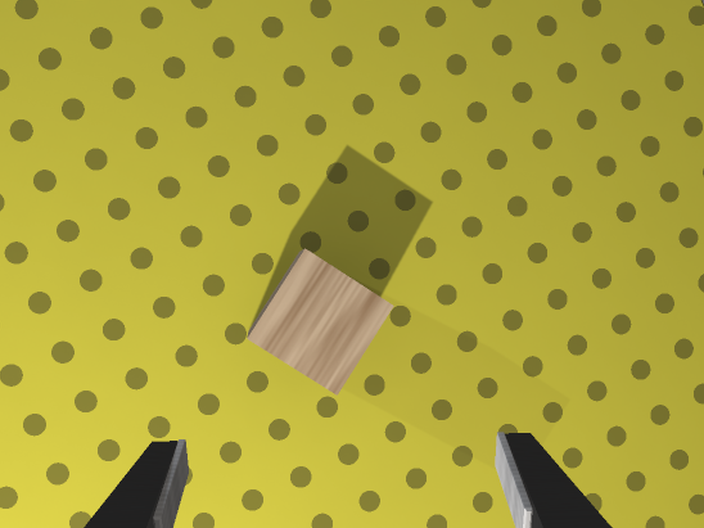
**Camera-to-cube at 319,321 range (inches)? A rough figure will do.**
around 12 inches

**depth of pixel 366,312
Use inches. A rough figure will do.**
around 12 inches

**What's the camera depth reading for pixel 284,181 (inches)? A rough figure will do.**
around 14 inches

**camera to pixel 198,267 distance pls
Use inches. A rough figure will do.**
around 14 inches

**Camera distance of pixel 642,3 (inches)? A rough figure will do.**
around 15 inches

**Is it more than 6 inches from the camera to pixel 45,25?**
yep

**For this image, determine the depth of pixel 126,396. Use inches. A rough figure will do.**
around 14 inches

